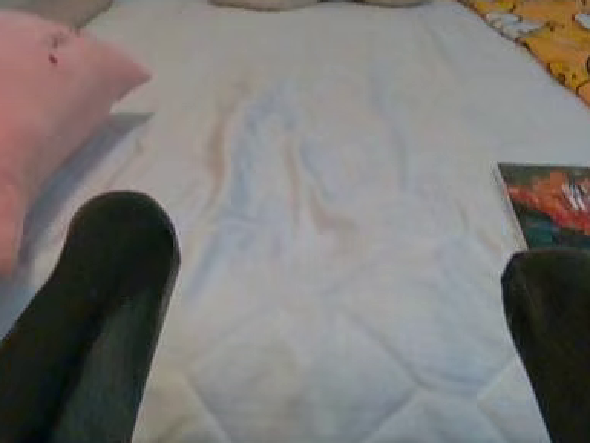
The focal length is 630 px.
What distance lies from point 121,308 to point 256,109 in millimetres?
707

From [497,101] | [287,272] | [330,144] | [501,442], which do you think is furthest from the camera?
[497,101]

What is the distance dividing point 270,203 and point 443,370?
0.225 meters

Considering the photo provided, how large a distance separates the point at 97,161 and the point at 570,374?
1.975ft

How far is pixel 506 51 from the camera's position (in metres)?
1.010

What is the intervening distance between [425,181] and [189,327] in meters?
0.284

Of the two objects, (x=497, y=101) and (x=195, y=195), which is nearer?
(x=195, y=195)

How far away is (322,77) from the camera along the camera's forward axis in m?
0.883

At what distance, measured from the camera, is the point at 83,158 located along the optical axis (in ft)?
2.093

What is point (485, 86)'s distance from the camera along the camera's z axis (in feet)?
2.807

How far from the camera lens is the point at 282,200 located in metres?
0.571

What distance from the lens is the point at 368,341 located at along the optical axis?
1.389 ft

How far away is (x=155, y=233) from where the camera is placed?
0.095 m

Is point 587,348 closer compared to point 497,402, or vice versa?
point 587,348

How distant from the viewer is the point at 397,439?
39.3 cm

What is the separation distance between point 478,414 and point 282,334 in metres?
0.135

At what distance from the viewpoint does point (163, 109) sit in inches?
30.16

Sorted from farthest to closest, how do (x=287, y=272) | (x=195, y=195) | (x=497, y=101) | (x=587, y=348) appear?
(x=497, y=101)
(x=195, y=195)
(x=287, y=272)
(x=587, y=348)

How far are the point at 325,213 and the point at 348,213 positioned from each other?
0.020 metres

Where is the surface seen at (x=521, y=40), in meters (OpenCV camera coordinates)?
(0.378, -0.301, 1.045)

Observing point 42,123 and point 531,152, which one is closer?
point 42,123

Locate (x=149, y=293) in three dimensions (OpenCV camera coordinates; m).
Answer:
(-0.021, 0.010, 0.091)

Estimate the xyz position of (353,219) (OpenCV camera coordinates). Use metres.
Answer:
(0.050, -0.001, 0.541)
